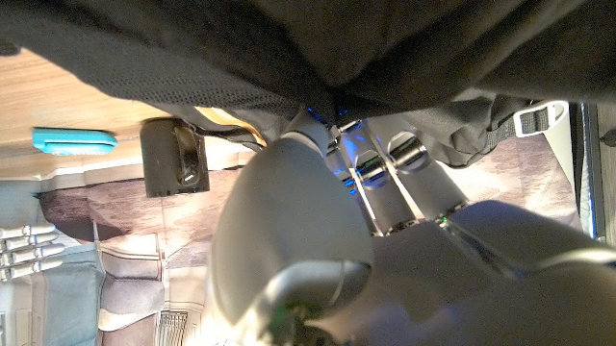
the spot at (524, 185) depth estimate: 522 millimetres
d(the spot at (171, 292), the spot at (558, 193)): 1062 millimetres
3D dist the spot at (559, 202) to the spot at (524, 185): 121 millimetres
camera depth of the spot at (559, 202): 544 millimetres
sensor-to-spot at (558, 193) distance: 545 millimetres
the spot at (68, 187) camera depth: 625 millimetres
